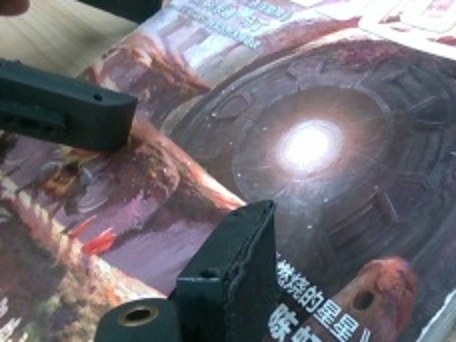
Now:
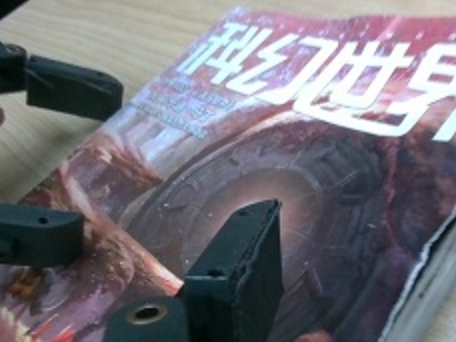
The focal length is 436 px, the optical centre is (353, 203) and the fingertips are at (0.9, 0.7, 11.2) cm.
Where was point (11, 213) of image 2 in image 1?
[64, 85]
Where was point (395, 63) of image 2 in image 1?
out of view
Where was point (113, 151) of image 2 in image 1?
[153, 53]
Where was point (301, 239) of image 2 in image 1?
[369, 162]
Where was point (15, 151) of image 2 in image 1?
[40, 46]
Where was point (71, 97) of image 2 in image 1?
out of view
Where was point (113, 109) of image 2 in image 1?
[151, 10]
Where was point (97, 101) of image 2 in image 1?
out of view
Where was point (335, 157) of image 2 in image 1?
[407, 80]
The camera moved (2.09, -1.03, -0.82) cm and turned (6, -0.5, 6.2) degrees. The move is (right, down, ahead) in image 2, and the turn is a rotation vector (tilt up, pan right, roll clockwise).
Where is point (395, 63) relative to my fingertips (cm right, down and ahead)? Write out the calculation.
In image 1: out of view, so can't triangulate
Depth by eye ~ 16.2 cm
Right of the camera = (x - centre x) * depth / focal length = (395 - 353) * 16.2 / 436 = 1.6 cm
Down from the camera = (y - centre y) * depth / focal length = (63 - 203) * 16.2 / 436 = -5.2 cm
Offset = (right, down, depth) - fingertips = (1.6, -5.2, 16.2) - (0.9, 0.7, 11.2) = (0.7, -5.9, 5.0) cm
If I closed now, would that point be between the fingertips? no
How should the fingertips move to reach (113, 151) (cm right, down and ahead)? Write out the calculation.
In image 1: (153, 53)
Lens distortion: small
Corrected for the turn = (153, 53) rotated by (-6, 0.5, -6.2) degrees = (151, 124)
Shift in x = 151 - 113 = 38 px
Pixels from centre = 151 - 353 = -202 px
Depth = (focal length * move right - pixels from centre * move ahead) / shift = (436 * 2.09 - (-202) * (-0.82)) / 38 = (911.24 - 165.64) / 38 = 745.6 / 38 = 19.6 cm
Right of the camera = (x - centre x) * depth / focal length = (113 - 353) * 19.6 / 436 = -10.8 cm
Down from the camera = (y - centre y) * depth / focal length = (151 - 203) * 19.6 / 436 = -2.3 cm
Offset = (right, down, depth) - fingertips = (-10.8, -2.3, 19.6) - (0.9, 0.7, 11.2) = (-11.7, -3.0, 8.4) cm
If I closed now, would that point be between the fingertips? no
